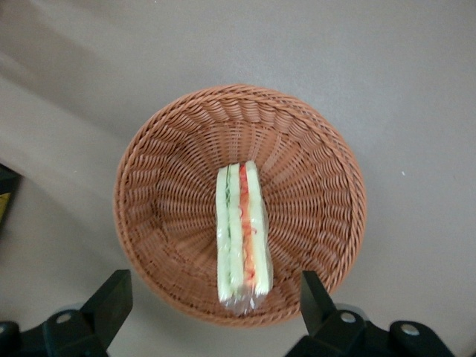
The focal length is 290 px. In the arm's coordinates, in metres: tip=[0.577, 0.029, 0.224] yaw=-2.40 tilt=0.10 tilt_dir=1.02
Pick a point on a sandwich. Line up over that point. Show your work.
Sandwich: at (242, 235)
Where the gripper would land: (240, 204)
Gap right in the image ≈ 0.003 m
Gap up in the image ≈ -0.027 m
Image right, in the arm's axes = (cos(yaw), sin(yaw)) = (cos(-2.40), sin(-2.40)) = (-0.737, -0.675)
Image up, in the arm's axes = (-sin(yaw), cos(yaw)) = (0.675, -0.737)
Move = gap right · image right + gap up · image up = 0.003 · (-0.737, -0.675) + (-0.027) · (0.675, -0.737) = (-0.020, 0.018) m
Goal = tip + move = (0.577, 0.029) + (-0.020, 0.018) = (0.557, 0.047) m
Distance to move = √((-0.020)² + 0.018²) = 0.027 m
Already lined up (within 0.02 m)? 0.027 ≥ 0.02, so no
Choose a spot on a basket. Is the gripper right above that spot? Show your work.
Basket: at (160, 207)
Where the gripper would land: (240, 204)
Gap right in the image ≈ -0.113 m
Gap up in the image ≈ -0.024 m
Image right, in the arm's axes = (cos(yaw), sin(yaw)) = (cos(-2.40), sin(-2.40)) = (-0.737, -0.675)
Image up, in the arm's axes = (-sin(yaw), cos(yaw)) = (0.675, -0.737)
Move = gap right · image right + gap up · image up = -0.113 · (-0.737, -0.675) + (-0.024) · (0.675, -0.737) = (0.067, 0.094) m
Goal = tip + move = (0.577, 0.029) + (0.067, 0.094) = (0.644, 0.123) m
Distance to move = √(0.067² + 0.094²) = 0.115 m
Lined up (within 0.02 m)? 0.115 ≥ 0.02, so no
